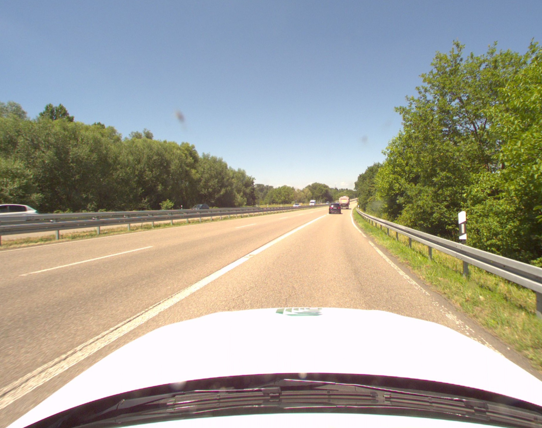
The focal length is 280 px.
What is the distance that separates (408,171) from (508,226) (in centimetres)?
1288

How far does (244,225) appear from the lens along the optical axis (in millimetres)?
19416

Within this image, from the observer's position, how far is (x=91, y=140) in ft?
114

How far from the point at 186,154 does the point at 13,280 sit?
5859 centimetres

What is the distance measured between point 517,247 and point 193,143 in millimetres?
65905

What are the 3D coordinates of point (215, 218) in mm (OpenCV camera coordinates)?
(-5167, 390, 28004)

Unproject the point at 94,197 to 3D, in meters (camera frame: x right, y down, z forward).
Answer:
(-20.39, -2.04, 35.08)

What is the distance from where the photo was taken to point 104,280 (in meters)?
5.84

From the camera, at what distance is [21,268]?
6.97 meters

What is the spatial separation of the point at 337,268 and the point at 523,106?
16.9 ft

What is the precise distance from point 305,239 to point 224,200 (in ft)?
184

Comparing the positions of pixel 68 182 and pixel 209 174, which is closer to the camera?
pixel 68 182

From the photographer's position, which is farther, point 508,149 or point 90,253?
point 90,253

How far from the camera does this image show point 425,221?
14462mm

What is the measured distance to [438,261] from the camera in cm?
638

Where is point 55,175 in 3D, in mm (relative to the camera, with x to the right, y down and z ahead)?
(-22987, -4197, 32733)

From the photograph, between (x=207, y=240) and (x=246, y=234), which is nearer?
(x=207, y=240)

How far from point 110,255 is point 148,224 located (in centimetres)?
1152

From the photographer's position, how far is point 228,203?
222 ft

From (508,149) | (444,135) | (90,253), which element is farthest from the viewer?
(444,135)

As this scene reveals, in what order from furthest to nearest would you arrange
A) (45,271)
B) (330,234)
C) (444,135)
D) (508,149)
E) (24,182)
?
(24,182)
(330,234)
(444,135)
(45,271)
(508,149)

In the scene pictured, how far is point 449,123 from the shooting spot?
10.3 m

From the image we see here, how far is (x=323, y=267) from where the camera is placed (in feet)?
21.8
